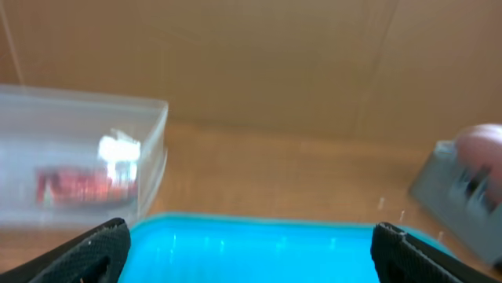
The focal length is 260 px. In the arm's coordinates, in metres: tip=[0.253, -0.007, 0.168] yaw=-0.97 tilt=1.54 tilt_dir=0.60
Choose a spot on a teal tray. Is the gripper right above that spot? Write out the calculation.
Teal tray: pixel (192, 248)
Spot straight below the gripper: below the image
Gap right in the image ≈ -0.042 m
Gap up in the image ≈ 0.138 m
Image right, in the arm's axes = (cos(yaw), sin(yaw)) = (cos(-0.97), sin(-0.97)) = (0.565, -0.825)
Image up, in the arm's axes = (-sin(yaw), cos(yaw)) = (0.825, 0.565)
Move = gap right × image right + gap up × image up = -0.042 × (0.565, -0.825) + 0.138 × (0.825, 0.565) = (0.090, 0.113) m
New position = tip + move = (0.253, -0.007) + (0.090, 0.113) = (0.343, 0.106) m
Distance to move = √(0.090² + 0.113²) = 0.144 m
Lined up (within 0.02 m)? 0.144 ≥ 0.02, so no
